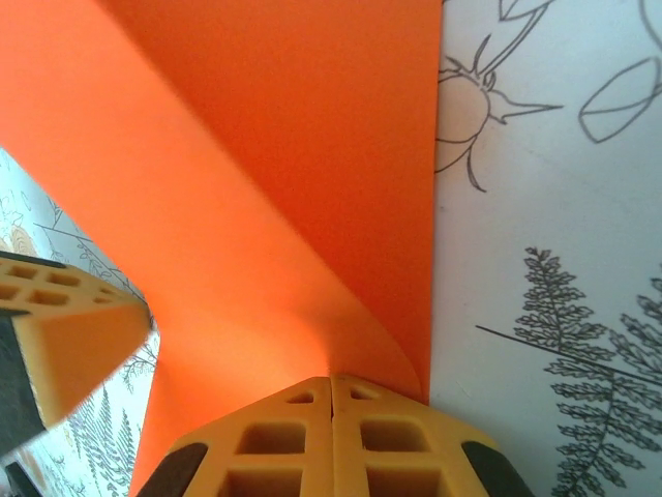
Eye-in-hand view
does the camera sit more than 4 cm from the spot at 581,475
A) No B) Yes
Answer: B
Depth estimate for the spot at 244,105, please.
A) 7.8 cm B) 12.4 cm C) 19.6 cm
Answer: A
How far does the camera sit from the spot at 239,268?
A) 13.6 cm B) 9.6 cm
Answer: B
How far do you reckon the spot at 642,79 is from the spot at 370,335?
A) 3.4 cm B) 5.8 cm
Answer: B
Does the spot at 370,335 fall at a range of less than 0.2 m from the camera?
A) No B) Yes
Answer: B
